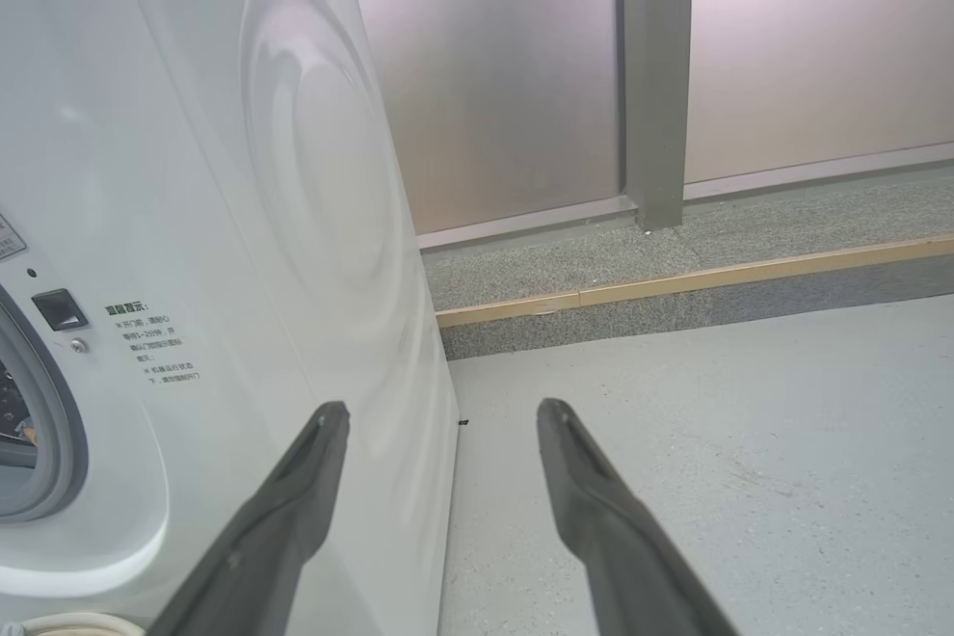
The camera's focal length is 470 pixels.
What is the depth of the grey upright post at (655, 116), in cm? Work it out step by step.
Real size ≈ 13.7 cm
Edges: (617, 116), (687, 116)
Apparent size = 687 − 617 = 70 px
Depth = focal length × real size ÷ apparent size = 470 × 13.7 ÷ 70 = 92.0 cm
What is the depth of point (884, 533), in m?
0.512
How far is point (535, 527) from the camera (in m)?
0.622
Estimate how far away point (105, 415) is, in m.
0.292
